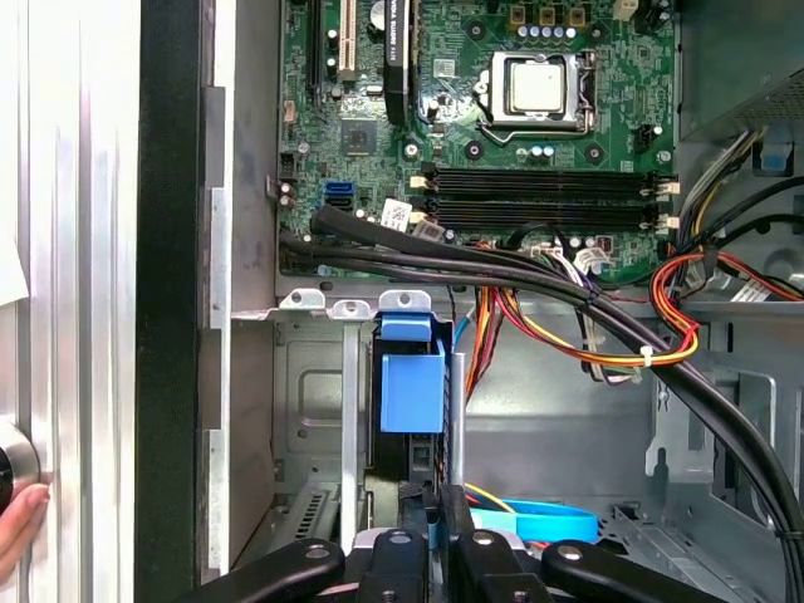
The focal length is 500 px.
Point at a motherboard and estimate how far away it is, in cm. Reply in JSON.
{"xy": [461, 122], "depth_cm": 30.8}
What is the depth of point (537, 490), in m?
0.33
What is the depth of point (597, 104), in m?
0.31
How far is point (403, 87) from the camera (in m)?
0.24
